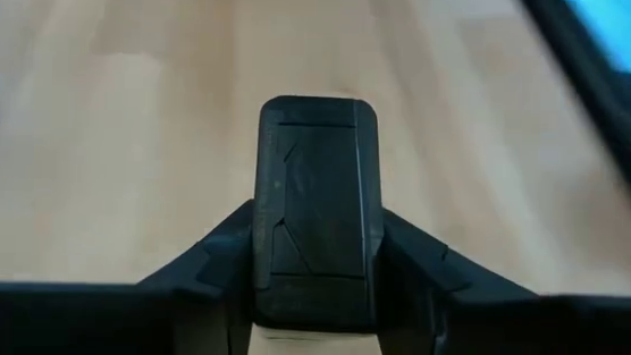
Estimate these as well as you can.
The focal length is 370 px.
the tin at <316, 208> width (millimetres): 29
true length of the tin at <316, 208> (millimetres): 56
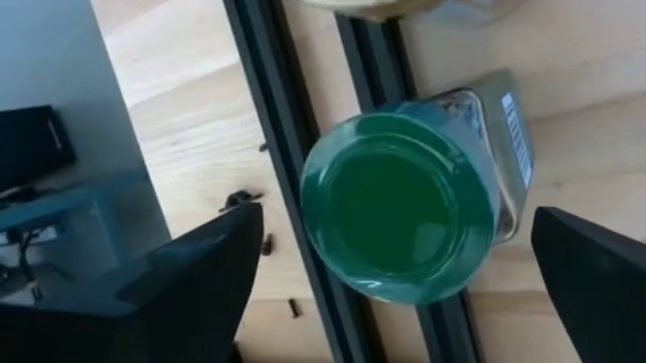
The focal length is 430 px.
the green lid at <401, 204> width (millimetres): 48
